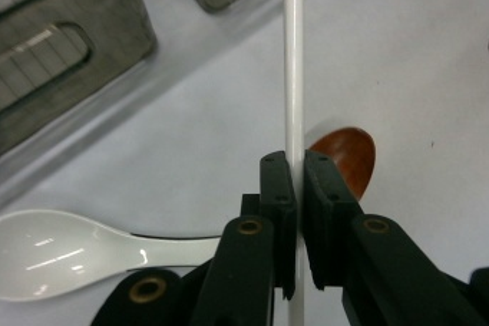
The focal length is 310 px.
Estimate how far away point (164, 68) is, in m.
0.184
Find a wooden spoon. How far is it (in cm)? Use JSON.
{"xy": [347, 144], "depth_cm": 17.4}
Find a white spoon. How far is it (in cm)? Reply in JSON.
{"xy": [40, 252], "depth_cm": 15.8}
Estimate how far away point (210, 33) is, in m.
0.192
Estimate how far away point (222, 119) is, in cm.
18.4
